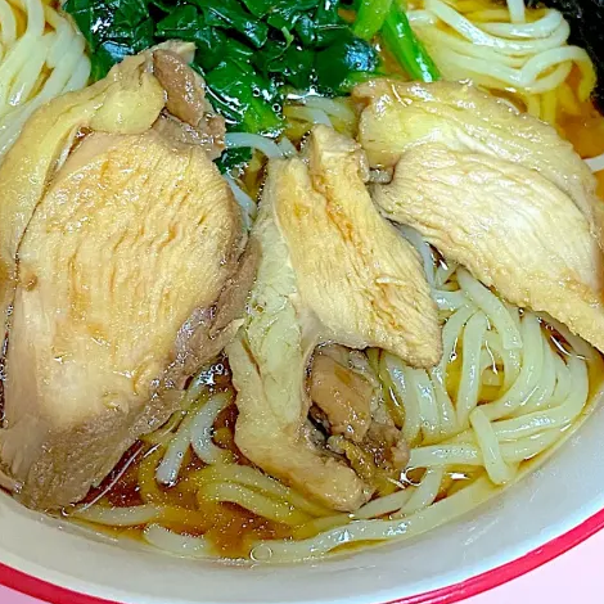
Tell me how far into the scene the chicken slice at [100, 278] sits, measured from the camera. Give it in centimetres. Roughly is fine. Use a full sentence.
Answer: The distance from the camera to the chicken slice at [100, 278] is 21 centimetres.
